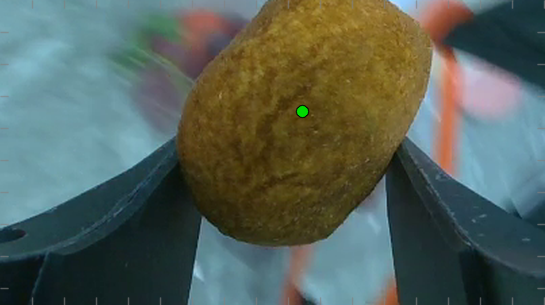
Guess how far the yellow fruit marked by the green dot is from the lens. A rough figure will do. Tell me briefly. 0.11 m.
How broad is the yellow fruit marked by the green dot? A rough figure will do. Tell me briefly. Around 0.06 m across.
